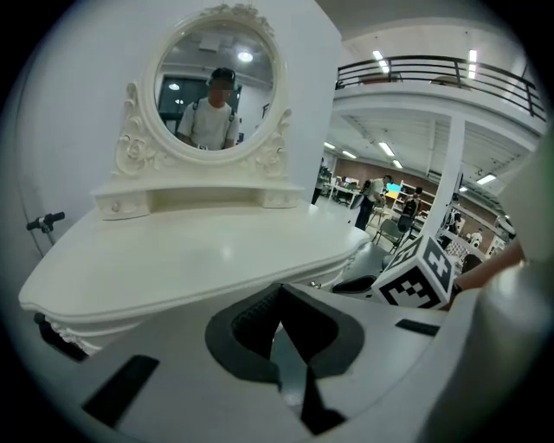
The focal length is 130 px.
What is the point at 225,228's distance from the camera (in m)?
0.317

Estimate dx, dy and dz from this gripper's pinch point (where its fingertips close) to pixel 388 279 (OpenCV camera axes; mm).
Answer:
(119, 16, 7)

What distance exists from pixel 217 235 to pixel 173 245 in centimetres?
9.7

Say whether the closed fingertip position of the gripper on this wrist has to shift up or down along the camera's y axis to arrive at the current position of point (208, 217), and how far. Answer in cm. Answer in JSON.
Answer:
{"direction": "up", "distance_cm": 5.8}

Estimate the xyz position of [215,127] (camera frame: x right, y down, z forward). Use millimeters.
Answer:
(-221, -327, 385)

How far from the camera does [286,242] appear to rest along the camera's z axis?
30.8 centimetres

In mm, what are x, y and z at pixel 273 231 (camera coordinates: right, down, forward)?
(-11, 33, 348)

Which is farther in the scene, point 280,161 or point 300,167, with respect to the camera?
point 300,167

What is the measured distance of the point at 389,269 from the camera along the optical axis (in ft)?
0.444

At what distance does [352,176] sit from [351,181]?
12.64 inches

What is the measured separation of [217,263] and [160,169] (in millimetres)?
393

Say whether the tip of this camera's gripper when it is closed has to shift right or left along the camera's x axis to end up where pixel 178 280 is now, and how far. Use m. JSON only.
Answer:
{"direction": "left", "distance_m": 0.156}

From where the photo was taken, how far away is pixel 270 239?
31.1 cm

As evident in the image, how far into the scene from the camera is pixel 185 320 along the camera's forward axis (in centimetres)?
16.5

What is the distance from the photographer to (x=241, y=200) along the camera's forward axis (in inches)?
20.42

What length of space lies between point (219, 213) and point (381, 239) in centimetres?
350.1

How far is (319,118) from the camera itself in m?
0.615

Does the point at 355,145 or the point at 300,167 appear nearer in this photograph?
the point at 300,167

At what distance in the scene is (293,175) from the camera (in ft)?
2.184

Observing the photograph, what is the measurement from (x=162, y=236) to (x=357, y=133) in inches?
189.75

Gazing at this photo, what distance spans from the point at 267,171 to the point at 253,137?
155 mm

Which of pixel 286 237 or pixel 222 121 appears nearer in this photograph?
pixel 286 237

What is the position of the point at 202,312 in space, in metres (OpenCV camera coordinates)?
(-0.133, 0.164, 0.181)

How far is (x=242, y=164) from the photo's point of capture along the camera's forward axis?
0.478 meters

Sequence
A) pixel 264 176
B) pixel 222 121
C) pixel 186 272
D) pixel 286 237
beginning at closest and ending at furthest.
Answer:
pixel 186 272 → pixel 286 237 → pixel 222 121 → pixel 264 176

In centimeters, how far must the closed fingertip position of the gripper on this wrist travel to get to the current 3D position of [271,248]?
16.8

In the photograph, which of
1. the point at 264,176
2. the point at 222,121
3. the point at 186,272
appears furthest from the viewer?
the point at 264,176
